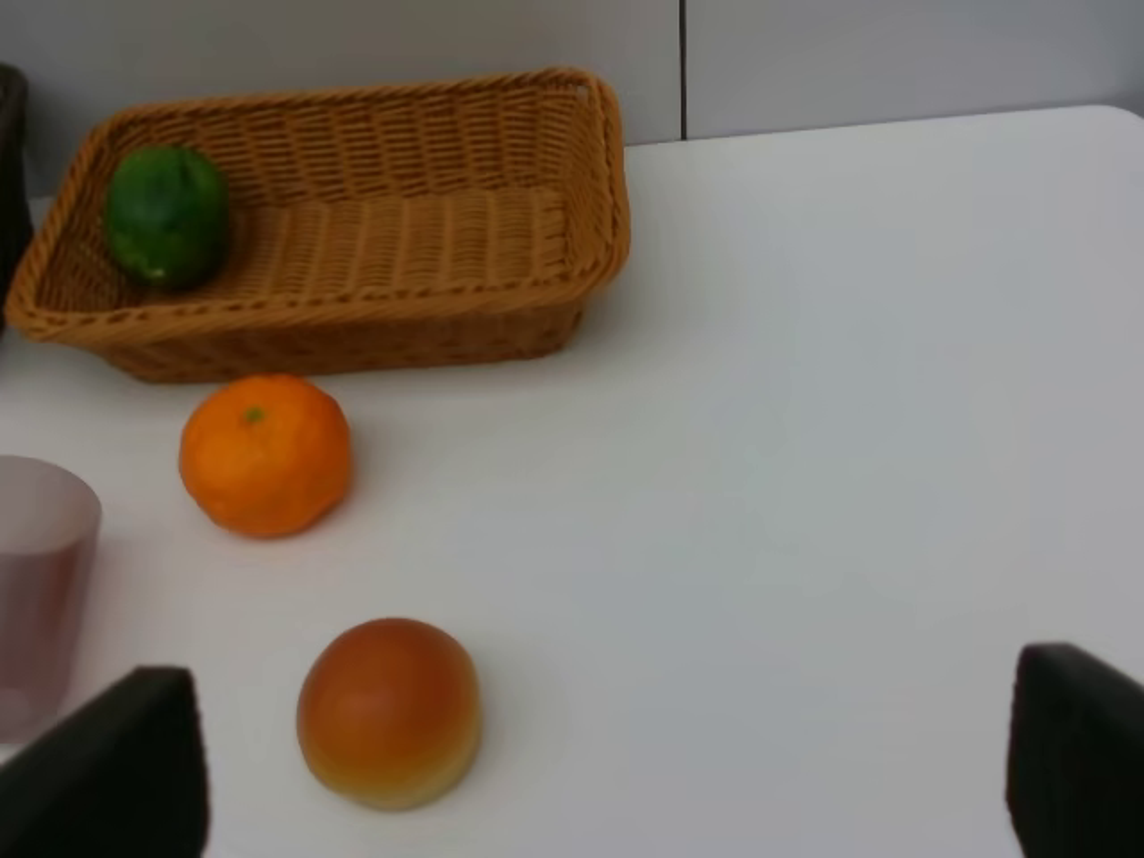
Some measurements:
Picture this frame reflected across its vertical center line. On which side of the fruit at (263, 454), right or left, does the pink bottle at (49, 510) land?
Right
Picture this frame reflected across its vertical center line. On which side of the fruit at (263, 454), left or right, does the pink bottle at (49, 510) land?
Right
